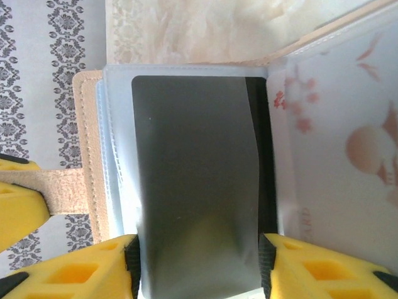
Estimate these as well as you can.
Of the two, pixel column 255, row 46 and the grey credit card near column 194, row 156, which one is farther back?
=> pixel column 255, row 46
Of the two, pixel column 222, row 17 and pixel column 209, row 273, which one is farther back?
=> pixel column 222, row 17
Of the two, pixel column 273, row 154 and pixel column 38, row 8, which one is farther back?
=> pixel column 38, row 8
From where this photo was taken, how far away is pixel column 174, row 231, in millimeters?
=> 84
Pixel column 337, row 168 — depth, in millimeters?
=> 83
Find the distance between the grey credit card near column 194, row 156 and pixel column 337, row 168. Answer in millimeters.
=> 49
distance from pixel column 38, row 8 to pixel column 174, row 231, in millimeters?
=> 637
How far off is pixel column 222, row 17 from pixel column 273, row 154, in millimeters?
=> 85
